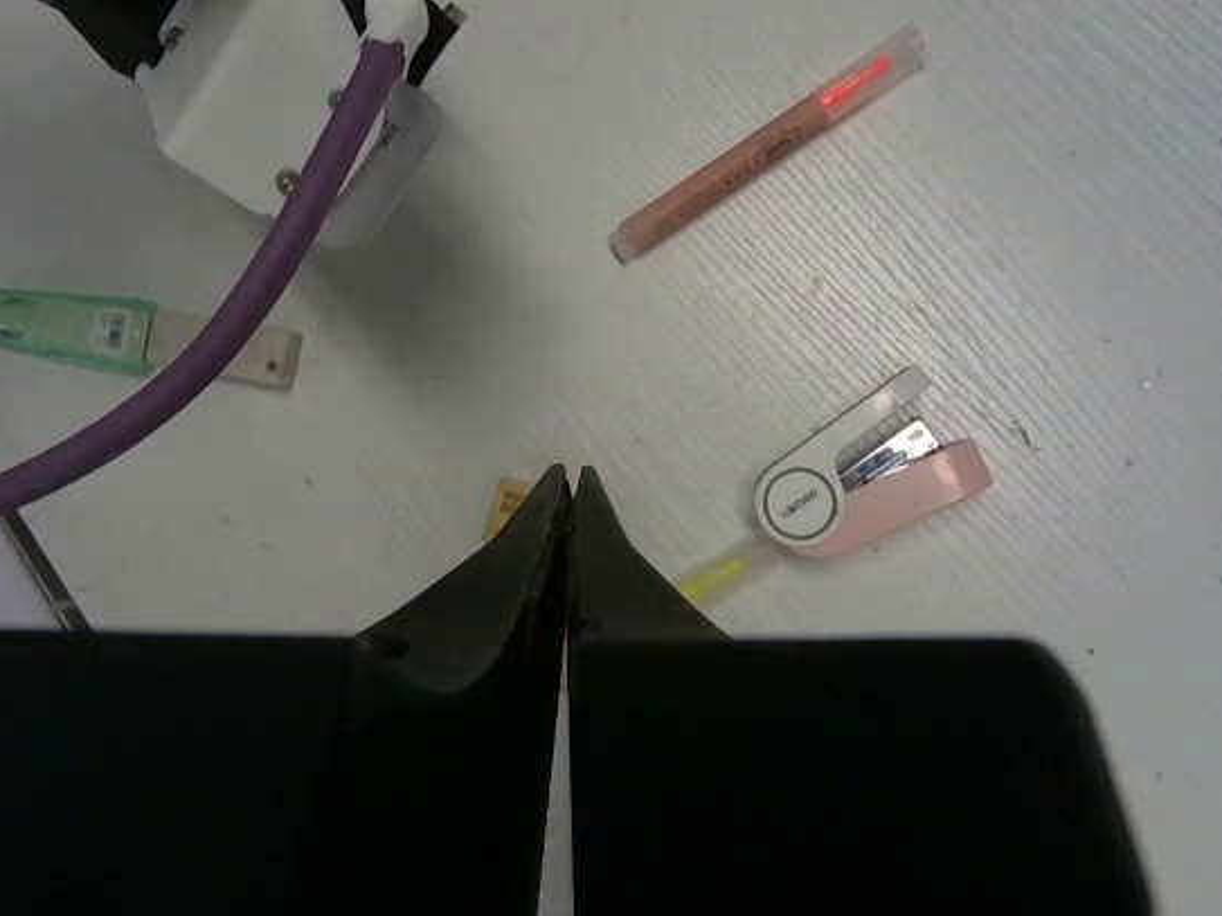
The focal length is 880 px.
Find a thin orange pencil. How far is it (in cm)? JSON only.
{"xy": [874, 73], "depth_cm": 28.4}
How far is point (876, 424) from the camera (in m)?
0.256
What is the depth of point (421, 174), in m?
0.317
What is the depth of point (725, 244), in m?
0.294
